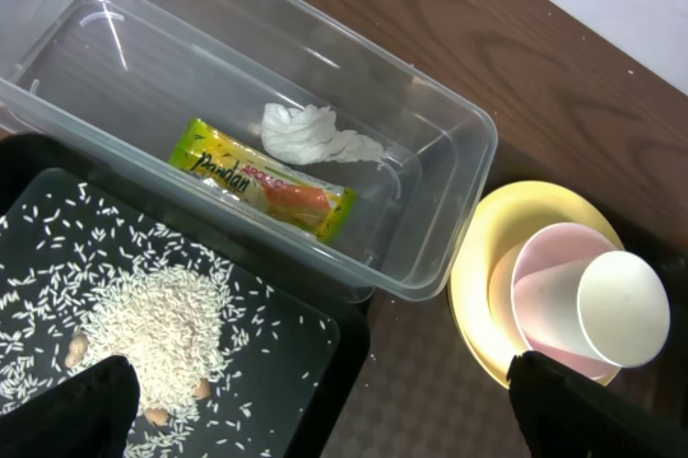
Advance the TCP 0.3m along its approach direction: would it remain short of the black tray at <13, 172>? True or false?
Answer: False.
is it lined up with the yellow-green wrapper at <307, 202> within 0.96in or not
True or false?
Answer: False.
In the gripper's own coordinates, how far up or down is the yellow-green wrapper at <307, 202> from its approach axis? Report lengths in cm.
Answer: 4.6cm down.
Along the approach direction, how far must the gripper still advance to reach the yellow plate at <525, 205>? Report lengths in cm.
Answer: 26.8cm.
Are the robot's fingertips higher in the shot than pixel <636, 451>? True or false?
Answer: True.
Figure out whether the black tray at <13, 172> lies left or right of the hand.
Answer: Left.
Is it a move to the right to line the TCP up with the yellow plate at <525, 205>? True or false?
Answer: True.
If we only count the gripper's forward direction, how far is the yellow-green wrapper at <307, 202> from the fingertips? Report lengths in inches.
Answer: 8.5in.
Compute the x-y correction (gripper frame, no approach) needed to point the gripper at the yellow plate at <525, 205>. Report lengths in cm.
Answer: 18.2cm right and 7.0cm down.
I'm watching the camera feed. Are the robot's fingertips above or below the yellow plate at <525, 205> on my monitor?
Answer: Below.
